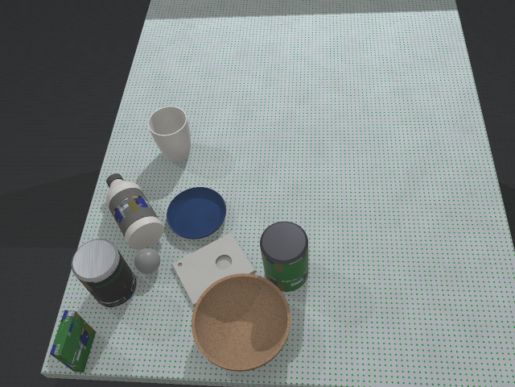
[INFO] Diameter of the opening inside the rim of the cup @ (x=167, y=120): 0.07 metres
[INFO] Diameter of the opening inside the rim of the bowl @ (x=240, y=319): 0.14 metres
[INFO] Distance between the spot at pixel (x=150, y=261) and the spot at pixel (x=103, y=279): 0.10 metres
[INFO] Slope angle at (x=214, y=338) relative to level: 40°
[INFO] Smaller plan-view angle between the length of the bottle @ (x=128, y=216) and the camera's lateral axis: 58°
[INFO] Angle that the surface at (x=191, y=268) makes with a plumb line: 90°
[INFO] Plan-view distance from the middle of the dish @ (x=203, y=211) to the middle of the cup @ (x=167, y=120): 0.17 metres
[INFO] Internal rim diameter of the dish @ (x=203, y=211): 0.11 metres
